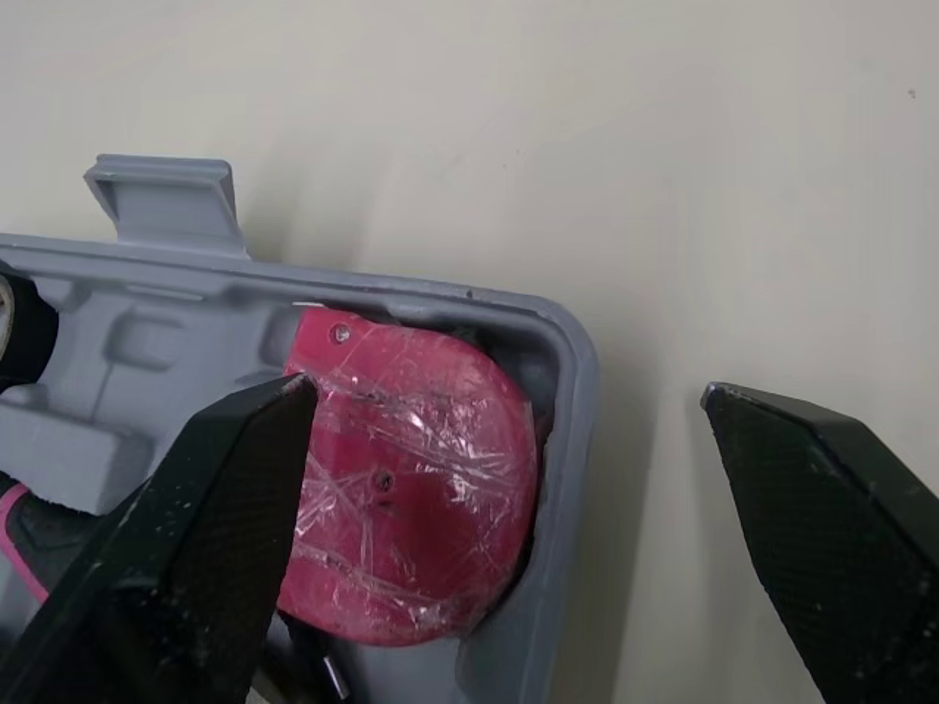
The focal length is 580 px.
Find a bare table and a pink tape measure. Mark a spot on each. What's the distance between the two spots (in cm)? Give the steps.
Bare table: pixel (589, 119), depth: about 12.8 cm
Pink tape measure: pixel (411, 486), depth: about 10.0 cm
Gap across the image: about 8.4 cm
Depth gap = 12.8 - 10.0 = 2.8 cm
Distance = sqrt(gap across the image^2 + depth gap^2) = sqrt(8.4^2 + 2.8^2) = 8.9 cm
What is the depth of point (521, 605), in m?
0.093
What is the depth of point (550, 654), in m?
0.092
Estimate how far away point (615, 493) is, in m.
0.105
